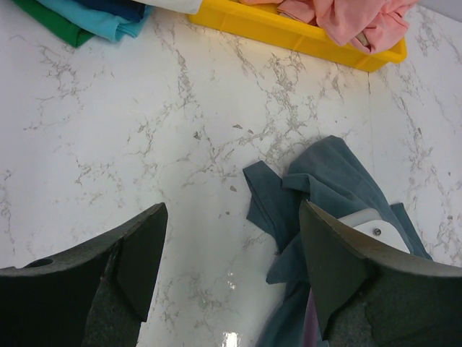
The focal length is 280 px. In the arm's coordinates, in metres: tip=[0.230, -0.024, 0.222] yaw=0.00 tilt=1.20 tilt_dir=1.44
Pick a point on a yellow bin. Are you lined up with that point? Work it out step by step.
Yellow bin: pixel (258, 22)
Where the gripper would land if it went straight down: (182, 239)
Error right in the image ≈ 0.088 m
Error up in the image ≈ 0.305 m
Image right, in the arm's axes = (cos(yaw), sin(yaw)) = (cos(0.00), sin(0.00)) = (1.000, 0.000)
Image up, in the arm's axes = (-sin(yaw), cos(yaw)) = (0.000, 1.000)
Move = error right × image right + error up × image up = 0.088 × (1.000, 0.000) + 0.305 × (0.000, 1.000) = (0.088, 0.305) m
Goal = tip + move = (0.230, -0.024) + (0.088, 0.305) = (0.318, 0.281) m
Length of the move = √(0.088² + 0.305²) = 0.317 m
Lined up (within 0.02 m)? 0.317 ≥ 0.02, so no
